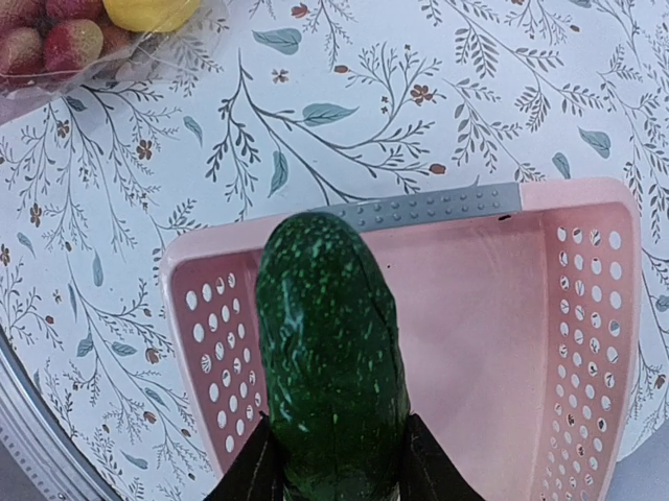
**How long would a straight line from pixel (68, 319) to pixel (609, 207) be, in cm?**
35.7 centimeters.

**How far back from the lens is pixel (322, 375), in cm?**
7.0 centimeters.

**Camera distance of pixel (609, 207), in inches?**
4.9 inches.

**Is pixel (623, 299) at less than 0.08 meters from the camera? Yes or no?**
No.

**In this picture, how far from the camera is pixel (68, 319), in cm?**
22.4 centimeters.

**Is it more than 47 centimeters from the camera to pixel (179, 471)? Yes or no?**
No.

